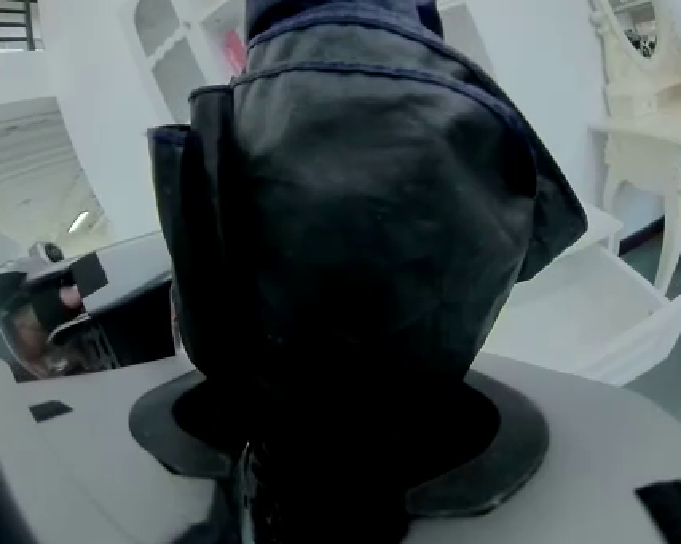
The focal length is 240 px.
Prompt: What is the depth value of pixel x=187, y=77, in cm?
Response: ~51.3 centimetres

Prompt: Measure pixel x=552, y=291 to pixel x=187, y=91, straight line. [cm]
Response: ~111.0 centimetres

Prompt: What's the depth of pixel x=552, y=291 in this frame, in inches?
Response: ~16.4 inches

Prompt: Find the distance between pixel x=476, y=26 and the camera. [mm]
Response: ~366 millimetres

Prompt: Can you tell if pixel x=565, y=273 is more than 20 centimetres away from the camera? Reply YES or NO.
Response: YES

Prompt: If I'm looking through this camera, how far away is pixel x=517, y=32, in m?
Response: ~0.349 metres

